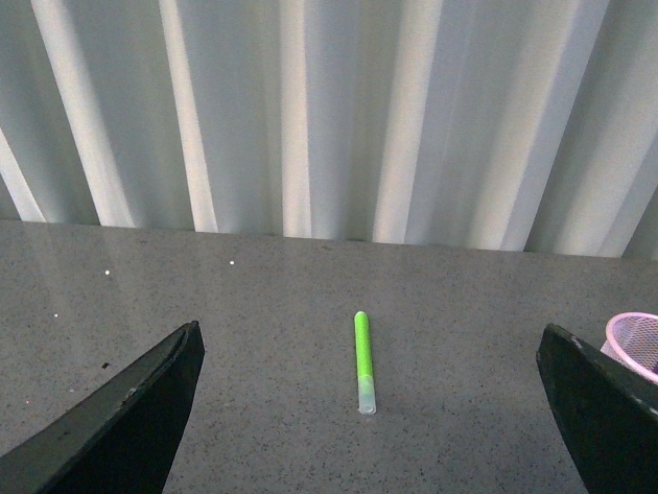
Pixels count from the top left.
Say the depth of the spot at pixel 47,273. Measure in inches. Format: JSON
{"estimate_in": 22.4}

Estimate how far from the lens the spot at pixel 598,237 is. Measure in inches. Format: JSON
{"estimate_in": 25.4}

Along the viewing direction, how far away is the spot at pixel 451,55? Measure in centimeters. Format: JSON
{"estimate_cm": 53.0}

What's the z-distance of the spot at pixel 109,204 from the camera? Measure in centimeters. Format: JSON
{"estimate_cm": 66.7}

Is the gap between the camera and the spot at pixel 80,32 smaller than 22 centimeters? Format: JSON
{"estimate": false}

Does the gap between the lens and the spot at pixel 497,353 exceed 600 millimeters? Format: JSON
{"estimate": false}

